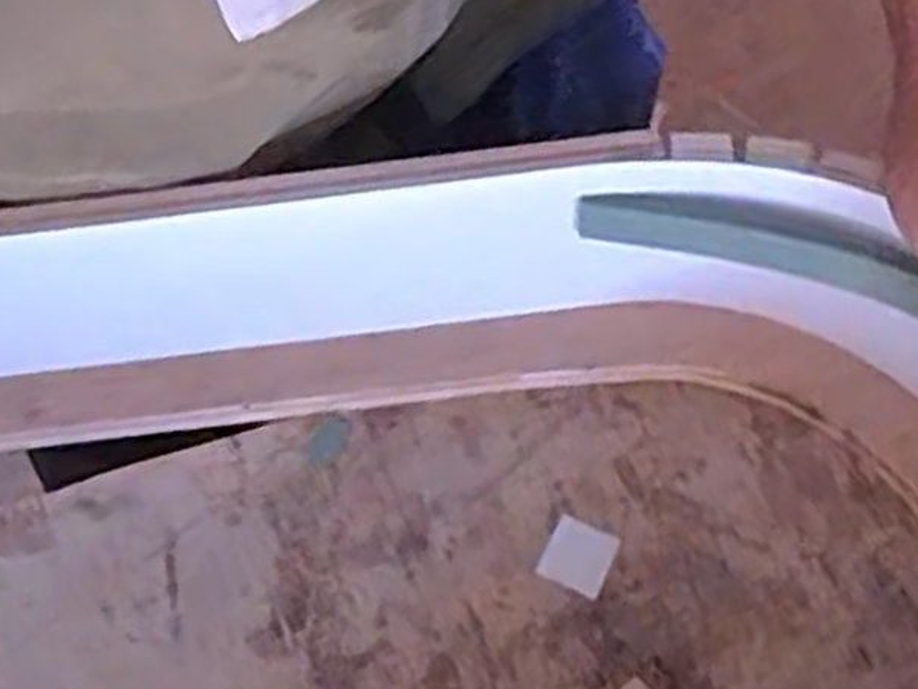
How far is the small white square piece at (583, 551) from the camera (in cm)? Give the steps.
Endpoints: (546, 542), (609, 571)
Physical size ≈ 2.5 cm
Size in the image = √((609 − 546)² + (571 − 542)²) = 69 px
Focal length ≈ 1140 px
Depth = focal length × physical size ÷ size in the image = 1140 × 2.5 ÷ 69 = 41.3 cm
